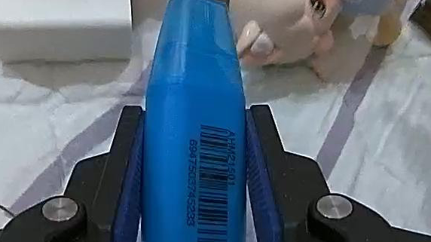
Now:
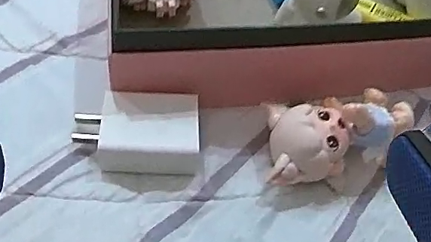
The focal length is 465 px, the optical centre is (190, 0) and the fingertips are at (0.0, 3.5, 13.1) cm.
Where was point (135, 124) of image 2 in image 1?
out of view
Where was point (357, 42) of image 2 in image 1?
out of view
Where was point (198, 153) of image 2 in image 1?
[131, 28]
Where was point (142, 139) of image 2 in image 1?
[52, 12]
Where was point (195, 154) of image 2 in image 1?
[127, 28]
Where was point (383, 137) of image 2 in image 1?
[380, 1]
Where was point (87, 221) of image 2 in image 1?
out of view
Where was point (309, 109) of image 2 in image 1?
out of view
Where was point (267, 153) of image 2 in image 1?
[227, 24]
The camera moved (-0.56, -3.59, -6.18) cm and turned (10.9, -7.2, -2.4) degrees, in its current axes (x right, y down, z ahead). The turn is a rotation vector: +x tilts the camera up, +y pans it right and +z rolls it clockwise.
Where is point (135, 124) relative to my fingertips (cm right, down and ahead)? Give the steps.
In image 1: out of view, so can't triangulate
Estimated depth ~ 22.3 cm
Right of the camera ~ -2.7 cm
Down from the camera ~ 6.1 cm
Offset = (right, down, depth) - fingertips = (-2.7, 6.1, 22.3) - (0.0, 3.5, 13.1) = (-2.7, 2.6, 9.2) cm
Between the fingers? no
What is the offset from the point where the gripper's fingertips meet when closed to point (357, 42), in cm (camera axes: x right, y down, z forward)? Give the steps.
In image 1: out of view, so can't triangulate
Estimated depth ~ 24.4 cm
Right of the camera ~ 9.2 cm
Down from the camera ~ 2.3 cm
Offset = (right, down, depth) - fingertips = (9.2, 2.3, 24.4) - (0.0, 3.5, 13.1) = (9.2, -1.2, 11.3) cm
Between the fingers? no
